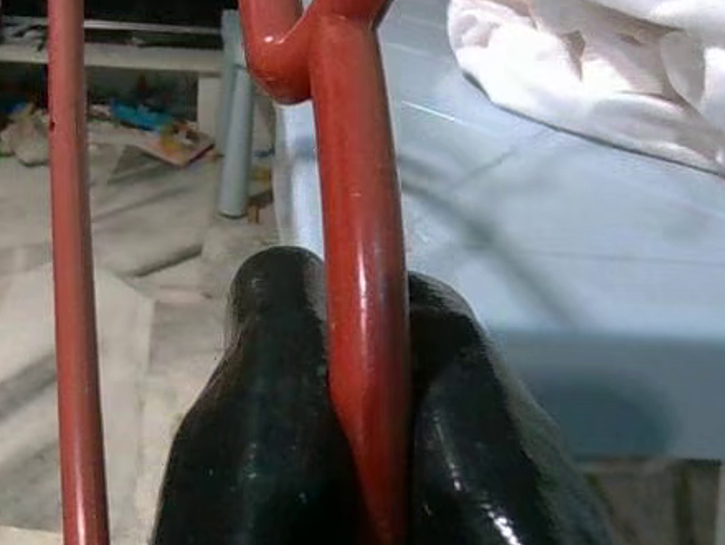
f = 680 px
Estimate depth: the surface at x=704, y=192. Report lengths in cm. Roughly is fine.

24 centimetres.

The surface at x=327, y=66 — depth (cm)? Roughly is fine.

7 centimetres.

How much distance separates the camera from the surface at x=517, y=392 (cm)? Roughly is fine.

7 centimetres.

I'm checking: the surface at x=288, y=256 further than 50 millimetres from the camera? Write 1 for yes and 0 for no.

1

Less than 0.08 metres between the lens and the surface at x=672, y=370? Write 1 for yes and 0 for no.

0

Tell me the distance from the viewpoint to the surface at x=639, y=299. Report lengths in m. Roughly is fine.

0.17 metres.

